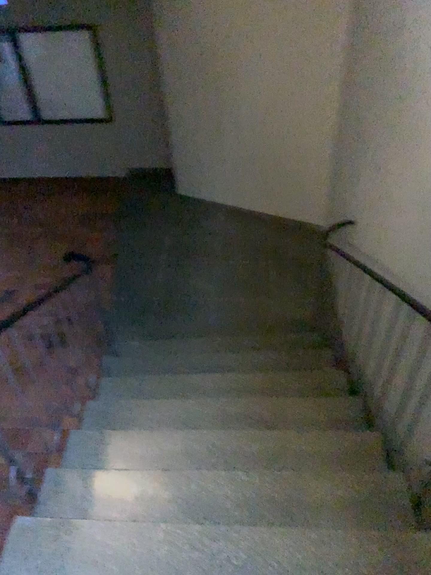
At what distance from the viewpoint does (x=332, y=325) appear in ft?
14.3

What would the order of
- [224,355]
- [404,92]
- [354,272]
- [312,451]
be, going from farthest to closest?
1. [354,272]
2. [224,355]
3. [404,92]
4. [312,451]

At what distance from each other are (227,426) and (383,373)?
0.97 meters

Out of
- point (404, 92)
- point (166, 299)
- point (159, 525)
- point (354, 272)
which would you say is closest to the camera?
point (159, 525)

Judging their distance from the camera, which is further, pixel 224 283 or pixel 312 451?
pixel 224 283

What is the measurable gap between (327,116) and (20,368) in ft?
12.1

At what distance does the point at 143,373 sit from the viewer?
338 cm

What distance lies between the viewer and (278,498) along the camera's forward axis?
6.67 feet

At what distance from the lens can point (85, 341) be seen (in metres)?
4.45

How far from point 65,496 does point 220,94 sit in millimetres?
4163

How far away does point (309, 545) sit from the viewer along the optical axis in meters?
1.76

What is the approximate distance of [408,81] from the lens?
2.68 meters

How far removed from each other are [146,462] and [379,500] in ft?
3.51

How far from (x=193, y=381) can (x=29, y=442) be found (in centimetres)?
155

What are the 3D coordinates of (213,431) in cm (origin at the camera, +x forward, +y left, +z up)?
(256, 1, -80)

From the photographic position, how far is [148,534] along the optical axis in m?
1.84

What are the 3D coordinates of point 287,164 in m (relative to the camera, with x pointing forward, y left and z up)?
(4.99, -0.76, 1.23)

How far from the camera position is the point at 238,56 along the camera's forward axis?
4586mm

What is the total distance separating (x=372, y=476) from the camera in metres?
2.20

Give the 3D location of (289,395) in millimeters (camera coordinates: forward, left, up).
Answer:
(2977, -468, -709)

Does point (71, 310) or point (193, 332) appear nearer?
point (193, 332)

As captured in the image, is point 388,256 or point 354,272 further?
point 354,272

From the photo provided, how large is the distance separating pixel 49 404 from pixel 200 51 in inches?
145
